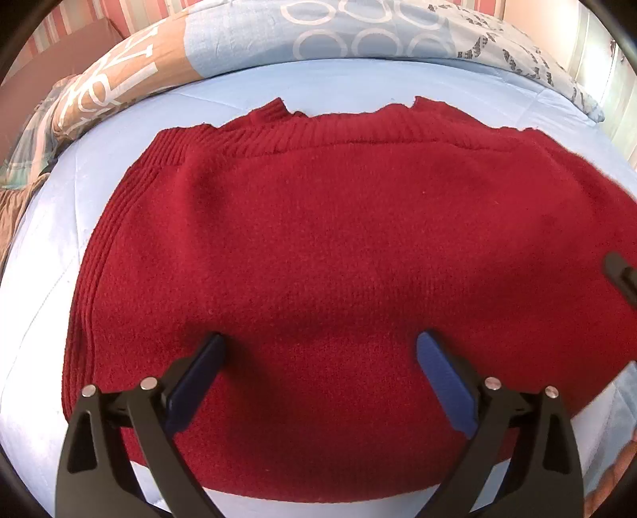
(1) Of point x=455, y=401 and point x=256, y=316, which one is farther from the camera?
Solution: Point x=256, y=316
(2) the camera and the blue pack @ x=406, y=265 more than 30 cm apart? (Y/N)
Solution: Can't see any blue pack
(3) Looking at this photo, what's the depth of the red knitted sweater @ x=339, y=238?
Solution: Around 11.3 cm
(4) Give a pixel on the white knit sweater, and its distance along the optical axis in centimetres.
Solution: No white knit sweater in view
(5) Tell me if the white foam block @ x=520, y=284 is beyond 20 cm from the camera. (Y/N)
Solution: No white foam block visible
